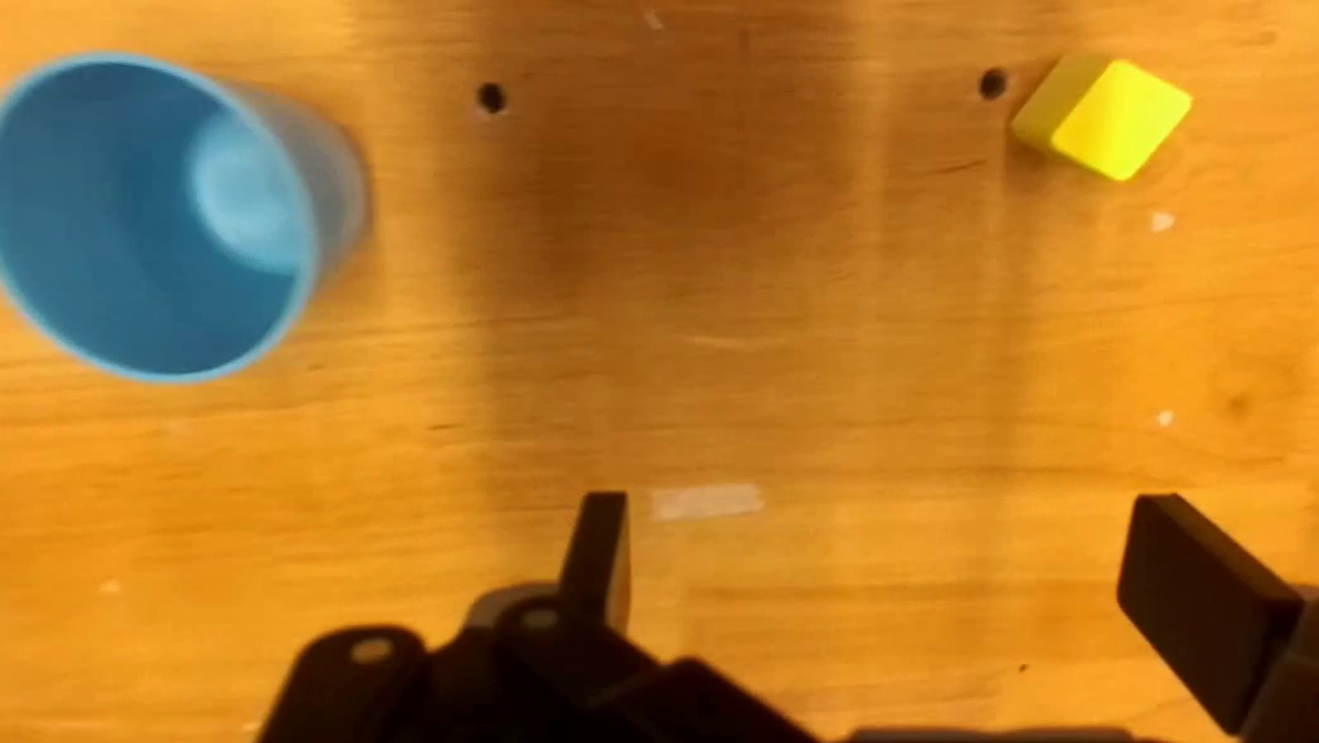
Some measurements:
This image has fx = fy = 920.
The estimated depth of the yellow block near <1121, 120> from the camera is 10.5 inches.
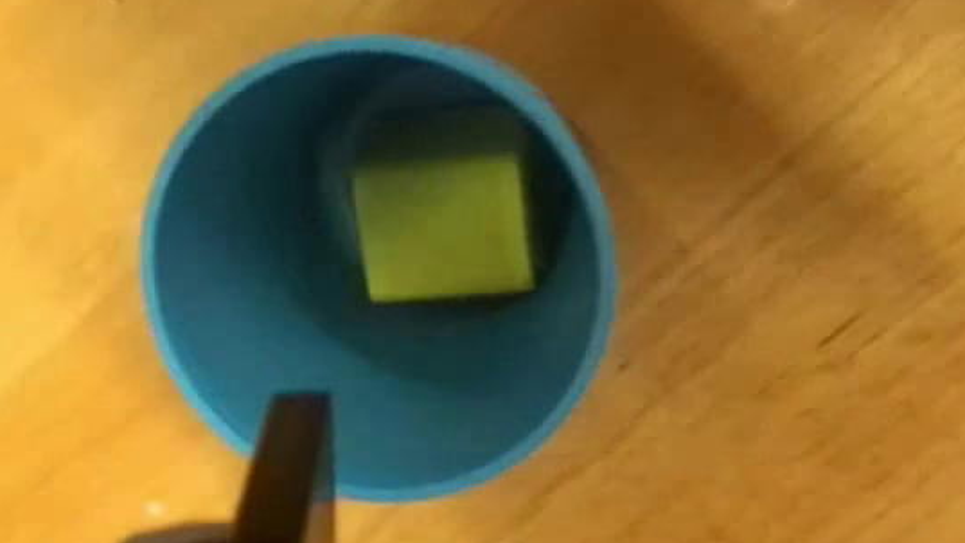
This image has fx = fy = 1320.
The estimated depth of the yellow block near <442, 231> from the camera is 10.2 inches.
